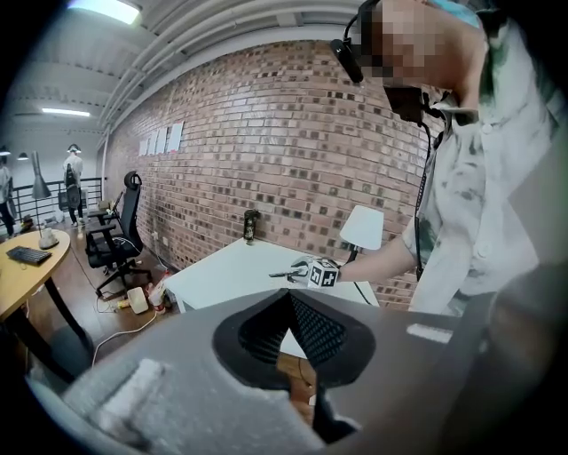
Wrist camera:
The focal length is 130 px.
Judging from the image, how far is the spot at column 193, row 155 from the spot at column 182, row 218?
A. 30.9 centimetres
B. 56.1 centimetres
B.
Please estimate how far the spot at column 274, row 247 lies from the spot at column 167, row 189.
A. 123.1 centimetres
B. 181.6 centimetres
C. 268.0 centimetres
A.
Give me the range from the camera to the spot at column 167, row 189.
A. 213.2 centimetres
B. 105.4 centimetres
C. 149.9 centimetres
B.
i need the depth for the spot at column 182, row 218
A. 391.0 centimetres
B. 105.7 centimetres
C. 203.3 centimetres
B.
So how far away from us is the spot at column 194, row 252 in this picture?
A. 108.9 centimetres
B. 236.8 centimetres
C. 160.6 centimetres
A.
Which one is more in the foreground, the spot at column 402, row 204 or the spot at column 193, row 155?
A. the spot at column 193, row 155
B. the spot at column 402, row 204
B.
What's the distance from my viewpoint to the spot at column 328, row 216?
A. 47.6 centimetres
B. 19.6 centimetres
C. 30.5 centimetres
D. 74.2 centimetres
D.
